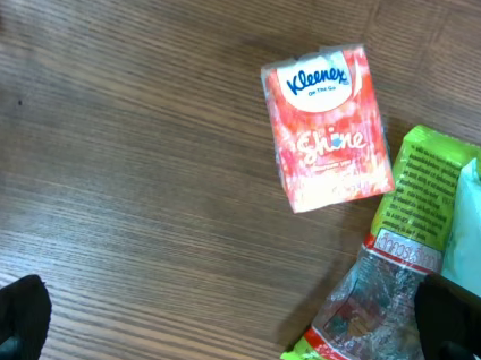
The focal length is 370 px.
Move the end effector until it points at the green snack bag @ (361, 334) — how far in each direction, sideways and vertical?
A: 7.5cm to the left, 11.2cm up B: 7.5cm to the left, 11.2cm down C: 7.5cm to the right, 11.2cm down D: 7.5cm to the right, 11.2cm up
C
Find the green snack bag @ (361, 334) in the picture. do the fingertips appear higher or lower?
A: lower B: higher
B
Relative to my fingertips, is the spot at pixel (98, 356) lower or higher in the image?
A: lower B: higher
A
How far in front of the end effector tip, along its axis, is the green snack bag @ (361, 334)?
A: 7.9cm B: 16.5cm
A
